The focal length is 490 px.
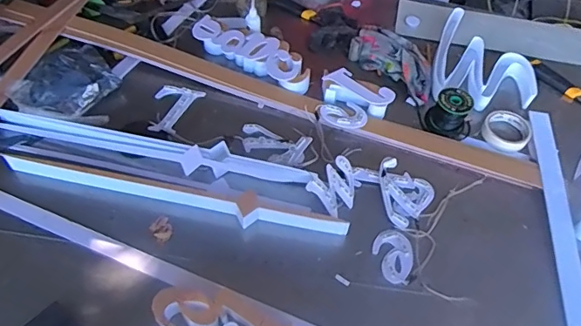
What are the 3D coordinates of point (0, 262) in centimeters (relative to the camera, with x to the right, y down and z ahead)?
(-47.8, 16.5, 80.2)

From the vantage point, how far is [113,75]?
103.3 cm

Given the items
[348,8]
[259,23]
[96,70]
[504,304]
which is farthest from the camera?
[348,8]

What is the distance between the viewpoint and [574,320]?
0.748 metres

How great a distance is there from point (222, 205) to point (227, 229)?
0.043 metres

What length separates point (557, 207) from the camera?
873 mm

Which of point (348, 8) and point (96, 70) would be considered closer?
point (96, 70)

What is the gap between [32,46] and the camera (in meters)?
1.076

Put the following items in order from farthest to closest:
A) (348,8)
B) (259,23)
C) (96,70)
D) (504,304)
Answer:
(348,8), (259,23), (96,70), (504,304)

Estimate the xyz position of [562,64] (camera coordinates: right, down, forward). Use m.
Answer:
(0.635, -0.231, 1.138)

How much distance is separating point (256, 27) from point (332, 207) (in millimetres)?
497

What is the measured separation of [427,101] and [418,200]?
10.15 inches

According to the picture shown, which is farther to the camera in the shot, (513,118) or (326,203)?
(513,118)

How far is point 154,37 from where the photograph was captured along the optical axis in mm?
1116

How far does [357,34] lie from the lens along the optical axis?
1110 mm

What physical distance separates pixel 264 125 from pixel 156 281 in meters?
0.383

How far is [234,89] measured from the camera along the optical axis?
105.7 cm

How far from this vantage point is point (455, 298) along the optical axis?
785 millimetres

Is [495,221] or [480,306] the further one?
[495,221]

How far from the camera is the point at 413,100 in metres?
1.043

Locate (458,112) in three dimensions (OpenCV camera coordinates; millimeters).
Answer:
(331, -100, 959)

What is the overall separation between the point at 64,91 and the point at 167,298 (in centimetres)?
52.7

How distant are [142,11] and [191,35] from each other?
0.528 feet
